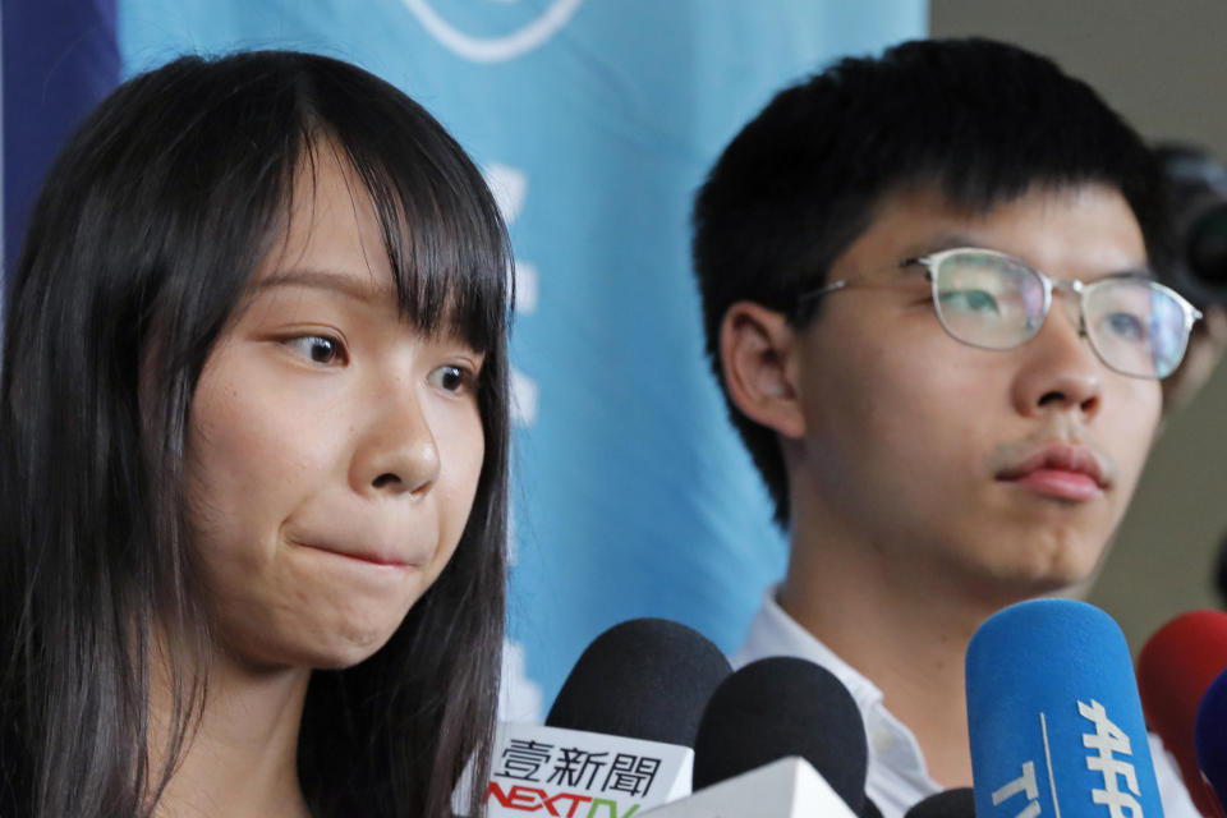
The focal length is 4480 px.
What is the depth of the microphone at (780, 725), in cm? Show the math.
Opposite edges: (694, 747), (867, 747)
Real size parallel to the image plane: about 5.4 cm
Apparent size = 867 - 694 = 173 px
Distance = focal length * real size / apparent size = 4480 * 5.4 / 173 = 139.8 cm
